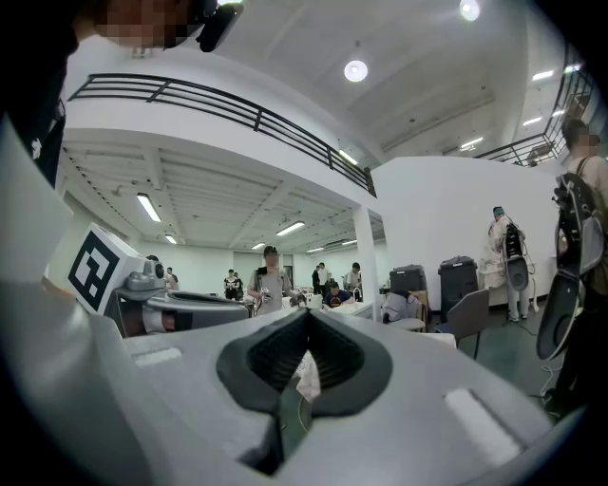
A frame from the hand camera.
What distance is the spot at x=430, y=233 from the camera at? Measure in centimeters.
Around 232.4 cm.
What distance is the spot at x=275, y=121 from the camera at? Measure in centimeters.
Around 193.0 cm.
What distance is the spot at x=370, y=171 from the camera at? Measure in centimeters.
Around 372.9 cm.
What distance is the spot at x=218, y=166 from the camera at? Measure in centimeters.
Around 166.9 cm.
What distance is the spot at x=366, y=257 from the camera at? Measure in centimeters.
Around 250.8 cm.
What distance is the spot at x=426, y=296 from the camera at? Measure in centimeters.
Around 166.6 cm.
